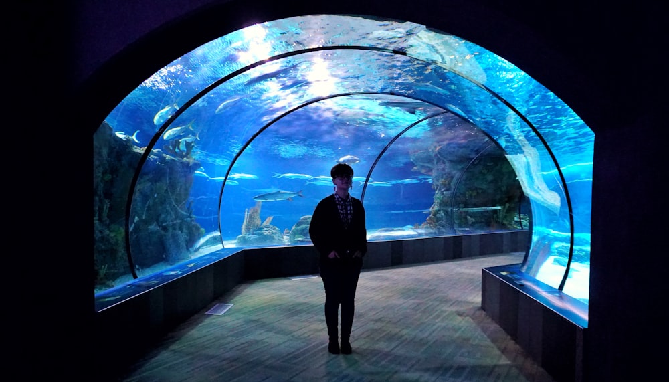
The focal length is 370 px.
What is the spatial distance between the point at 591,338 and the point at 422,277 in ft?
19.8

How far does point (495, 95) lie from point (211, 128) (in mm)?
5914

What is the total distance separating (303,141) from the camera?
1934 centimetres

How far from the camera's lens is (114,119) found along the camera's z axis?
223 inches

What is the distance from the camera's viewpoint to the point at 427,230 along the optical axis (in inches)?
798

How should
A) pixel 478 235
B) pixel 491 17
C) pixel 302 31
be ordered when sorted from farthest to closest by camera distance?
1. pixel 478 235
2. pixel 302 31
3. pixel 491 17

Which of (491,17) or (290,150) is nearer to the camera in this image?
(491,17)

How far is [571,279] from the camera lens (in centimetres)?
476

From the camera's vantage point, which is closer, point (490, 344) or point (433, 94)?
point (490, 344)

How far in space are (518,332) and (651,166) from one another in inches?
115

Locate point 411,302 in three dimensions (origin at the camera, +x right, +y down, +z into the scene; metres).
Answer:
(1.37, 1.99, 6.59)

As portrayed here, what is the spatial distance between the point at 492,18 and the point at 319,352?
12.0 feet

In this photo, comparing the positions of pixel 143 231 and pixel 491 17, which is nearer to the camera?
pixel 491 17

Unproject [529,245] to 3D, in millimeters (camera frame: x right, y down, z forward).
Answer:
(3458, 961, 6516)

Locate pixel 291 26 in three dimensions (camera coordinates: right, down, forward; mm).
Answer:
(-574, -2189, 4887)

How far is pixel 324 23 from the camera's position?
4801 millimetres

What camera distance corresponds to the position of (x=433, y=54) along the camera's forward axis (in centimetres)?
543

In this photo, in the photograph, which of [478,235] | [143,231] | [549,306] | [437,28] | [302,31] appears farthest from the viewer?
[478,235]

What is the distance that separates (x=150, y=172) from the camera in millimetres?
6914

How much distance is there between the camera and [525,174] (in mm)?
6852

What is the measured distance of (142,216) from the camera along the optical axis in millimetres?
7215

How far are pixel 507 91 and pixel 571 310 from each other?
3095 millimetres

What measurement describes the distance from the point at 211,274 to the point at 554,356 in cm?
523
